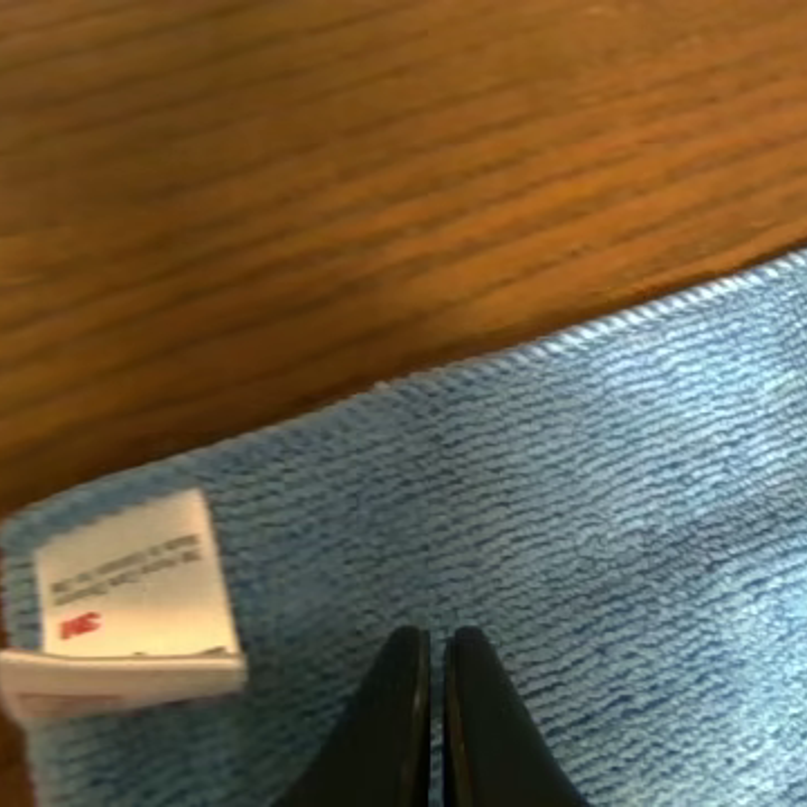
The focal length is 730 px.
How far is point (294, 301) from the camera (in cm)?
11.2
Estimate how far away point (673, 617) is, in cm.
10.7
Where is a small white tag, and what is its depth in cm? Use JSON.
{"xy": [137, 617], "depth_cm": 9.2}
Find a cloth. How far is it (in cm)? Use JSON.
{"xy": [770, 503], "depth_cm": 11.3}
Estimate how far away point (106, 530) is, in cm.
9.6
